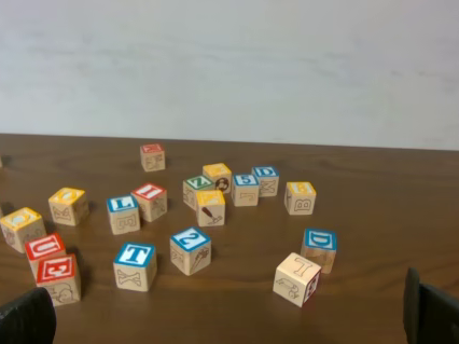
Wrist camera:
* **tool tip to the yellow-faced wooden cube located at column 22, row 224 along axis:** 226 millimeters
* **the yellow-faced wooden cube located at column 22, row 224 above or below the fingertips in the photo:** above
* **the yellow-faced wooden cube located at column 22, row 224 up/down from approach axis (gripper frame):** 101 millimeters down
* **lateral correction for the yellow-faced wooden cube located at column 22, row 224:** left
